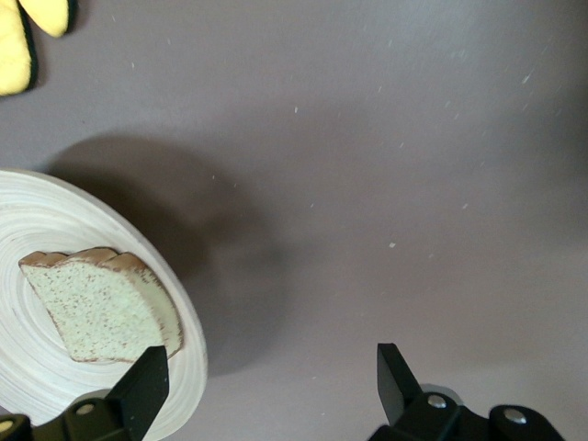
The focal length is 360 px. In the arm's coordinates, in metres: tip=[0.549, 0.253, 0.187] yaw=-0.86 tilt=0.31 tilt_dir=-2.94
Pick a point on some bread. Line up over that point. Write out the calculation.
Bread: at (111, 310)
Going straight down, the gripper lands at: (313, 211)
Error right in the picture ≈ -0.160 m
Error up in the picture ≈ -0.062 m
Picture right, in the arm's axes = (cos(yaw), sin(yaw)) = (cos(-0.86), sin(-0.86)) = (0.652, -0.758)
Picture up, in the arm's axes = (-sin(yaw), cos(yaw)) = (0.758, 0.652)
Move = error right × picture right + error up × picture up = -0.160 × (0.652, -0.758) + (-0.062) × (0.758, 0.652) = (-0.151, 0.081) m
New position = tip + move = (0.549, 0.253) + (-0.151, 0.081) = (0.398, 0.334) m
Distance to move = √((-0.151)² + 0.081²) = 0.171 m
Lined up before moving (within 0.02 m)? 0.171 ≥ 0.02, so no
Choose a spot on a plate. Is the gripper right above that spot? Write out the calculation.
Plate: at (48, 215)
Going straight down, the gripper lands at: (313, 211)
Error right in the picture ≈ -0.236 m
Error up in the picture ≈ 0.004 m
Picture right, in the arm's axes = (cos(yaw), sin(yaw)) = (cos(-0.86), sin(-0.86)) = (0.652, -0.758)
Picture up, in the arm's axes = (-sin(yaw), cos(yaw)) = (0.758, 0.652)
Move = error right × picture right + error up × picture up = -0.236 × (0.652, -0.758) + 0.004 × (0.758, 0.652) = (-0.151, 0.181) m
New position = tip + move = (0.549, 0.253) + (-0.151, 0.181) = (0.398, 0.434) m
Distance to move = √((-0.151)² + 0.181²) = 0.236 m
Lined up (within 0.02 m)? 0.236 ≥ 0.02, so no
